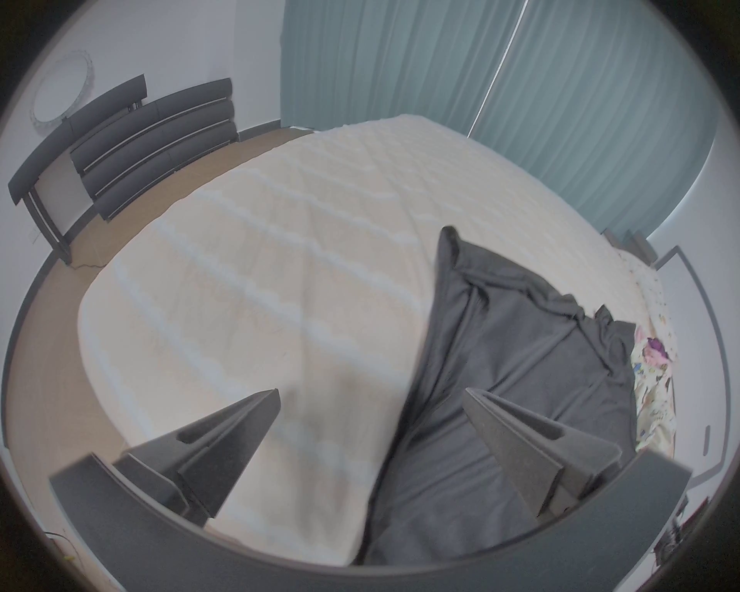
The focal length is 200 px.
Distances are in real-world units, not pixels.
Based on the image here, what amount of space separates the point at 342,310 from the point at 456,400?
0.420 feet

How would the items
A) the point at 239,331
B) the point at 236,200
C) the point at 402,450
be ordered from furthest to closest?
1. the point at 236,200
2. the point at 239,331
3. the point at 402,450

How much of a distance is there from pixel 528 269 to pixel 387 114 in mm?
1597

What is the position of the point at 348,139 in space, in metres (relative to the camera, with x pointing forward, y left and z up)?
(0.407, 0.049, 0.379)

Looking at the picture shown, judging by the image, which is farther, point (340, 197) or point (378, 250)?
point (340, 197)

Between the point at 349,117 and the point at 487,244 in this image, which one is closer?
the point at 487,244

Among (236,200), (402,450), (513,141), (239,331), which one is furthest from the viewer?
(513,141)

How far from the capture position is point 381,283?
0.665 ft

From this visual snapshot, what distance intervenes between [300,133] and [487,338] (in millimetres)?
2151

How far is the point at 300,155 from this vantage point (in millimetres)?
319

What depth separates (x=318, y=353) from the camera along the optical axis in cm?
15.5

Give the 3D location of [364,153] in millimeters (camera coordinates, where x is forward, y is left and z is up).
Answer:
(374, 10, 306)

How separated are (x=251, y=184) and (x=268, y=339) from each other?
24.3 cm

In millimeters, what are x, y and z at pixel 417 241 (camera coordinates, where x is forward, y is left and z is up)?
(247, -63, 70)

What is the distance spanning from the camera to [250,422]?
0.218ft

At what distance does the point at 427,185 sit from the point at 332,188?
0.187 metres

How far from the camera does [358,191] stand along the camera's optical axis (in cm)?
28.9

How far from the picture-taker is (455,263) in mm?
230

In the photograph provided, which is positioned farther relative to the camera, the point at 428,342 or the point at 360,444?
the point at 428,342

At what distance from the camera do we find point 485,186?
1.412ft

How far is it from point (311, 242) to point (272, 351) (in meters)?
0.125

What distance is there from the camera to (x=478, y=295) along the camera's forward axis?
209 millimetres

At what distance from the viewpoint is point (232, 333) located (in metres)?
0.147
